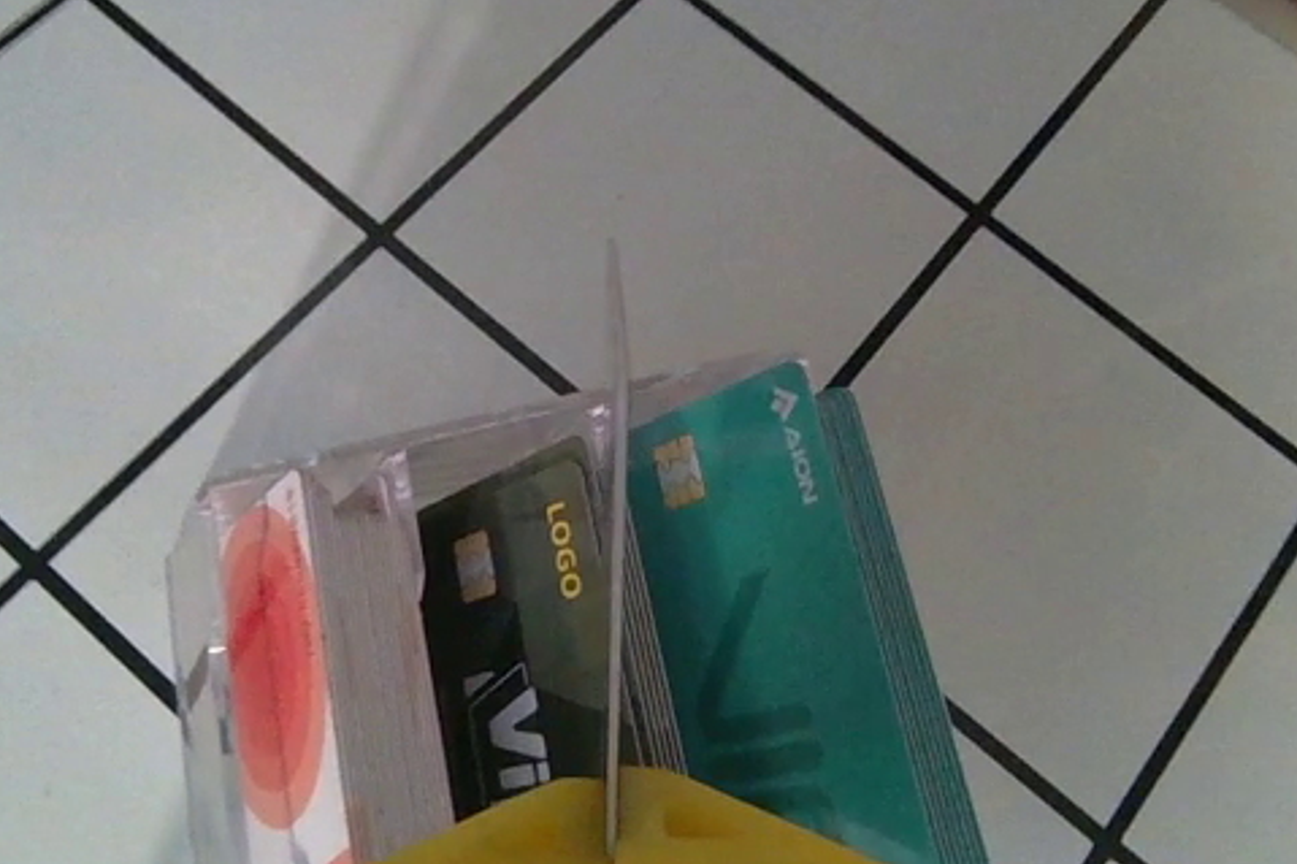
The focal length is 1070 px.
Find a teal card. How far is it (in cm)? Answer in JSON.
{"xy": [789, 724], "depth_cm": 15.7}
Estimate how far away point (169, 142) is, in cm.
24.4
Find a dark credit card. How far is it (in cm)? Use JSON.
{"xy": [513, 605], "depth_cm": 17.0}
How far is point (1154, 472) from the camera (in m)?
0.238
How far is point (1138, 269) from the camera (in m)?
0.253
